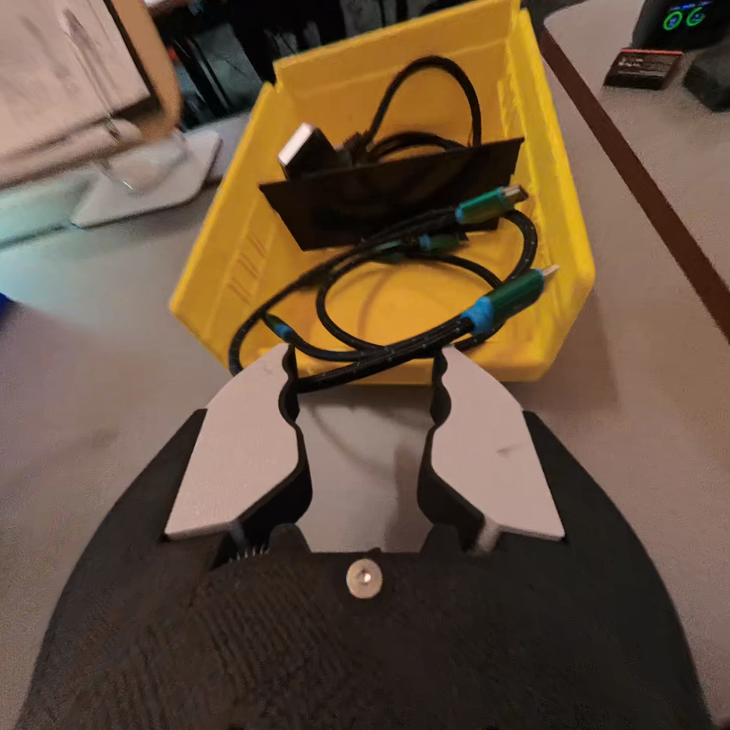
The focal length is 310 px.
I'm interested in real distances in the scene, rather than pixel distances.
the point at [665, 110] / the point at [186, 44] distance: 2002 mm
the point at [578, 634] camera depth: 44 mm
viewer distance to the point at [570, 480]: 70 mm
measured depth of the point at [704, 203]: 239 mm
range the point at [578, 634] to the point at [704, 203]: 347 mm
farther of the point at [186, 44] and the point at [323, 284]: the point at [186, 44]
